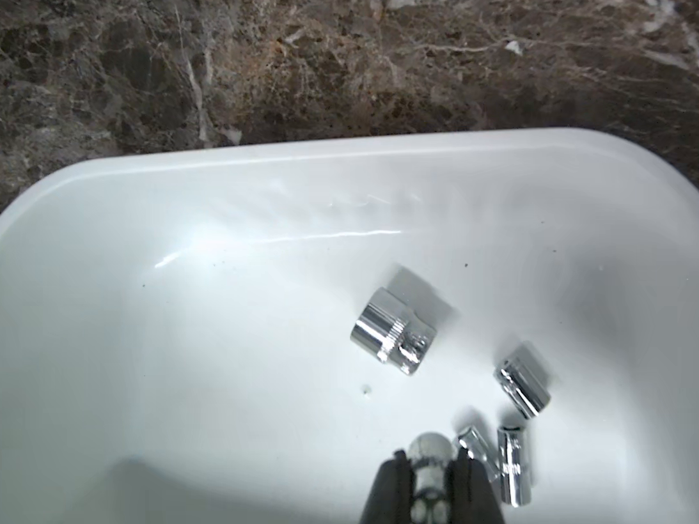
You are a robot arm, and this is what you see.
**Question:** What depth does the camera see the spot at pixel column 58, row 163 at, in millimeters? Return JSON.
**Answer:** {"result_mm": 250}

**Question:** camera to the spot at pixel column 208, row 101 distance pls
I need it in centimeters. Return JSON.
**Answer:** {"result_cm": 23}

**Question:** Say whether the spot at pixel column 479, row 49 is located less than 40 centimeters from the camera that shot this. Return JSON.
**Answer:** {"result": true}

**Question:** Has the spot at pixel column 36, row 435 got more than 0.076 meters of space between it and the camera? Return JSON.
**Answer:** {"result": true}

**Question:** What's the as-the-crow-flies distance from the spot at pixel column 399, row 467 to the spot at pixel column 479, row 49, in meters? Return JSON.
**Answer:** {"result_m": 0.18}

